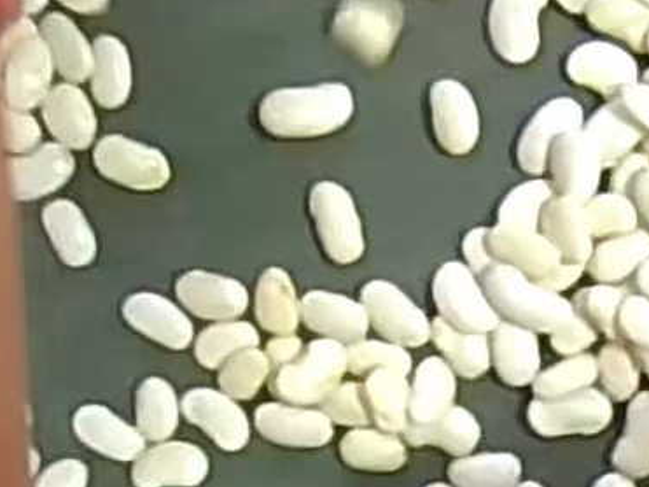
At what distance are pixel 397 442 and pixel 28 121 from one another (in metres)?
0.134

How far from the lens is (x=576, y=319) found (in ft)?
1.189

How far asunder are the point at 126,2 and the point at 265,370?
0.351 ft

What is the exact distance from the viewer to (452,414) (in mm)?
368

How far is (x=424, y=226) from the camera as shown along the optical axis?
372 mm

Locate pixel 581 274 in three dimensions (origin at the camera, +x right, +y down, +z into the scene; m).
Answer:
(0.069, 0.008, 0.360)

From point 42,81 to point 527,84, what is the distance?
132 millimetres

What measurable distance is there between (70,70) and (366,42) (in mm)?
81

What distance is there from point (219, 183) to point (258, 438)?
0.072 meters

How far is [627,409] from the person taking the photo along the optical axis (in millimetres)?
364

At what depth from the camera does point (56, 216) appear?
1.261ft

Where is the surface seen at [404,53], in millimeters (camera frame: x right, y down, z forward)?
(22, -51, 368)

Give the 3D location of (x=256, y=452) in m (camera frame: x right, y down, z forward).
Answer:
(-0.019, 0.059, 0.382)

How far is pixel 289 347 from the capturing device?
0.376 meters

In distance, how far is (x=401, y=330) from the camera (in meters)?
0.370

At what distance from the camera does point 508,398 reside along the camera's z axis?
36.9 centimetres

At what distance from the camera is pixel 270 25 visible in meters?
0.371

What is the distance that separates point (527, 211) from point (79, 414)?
0.452 ft
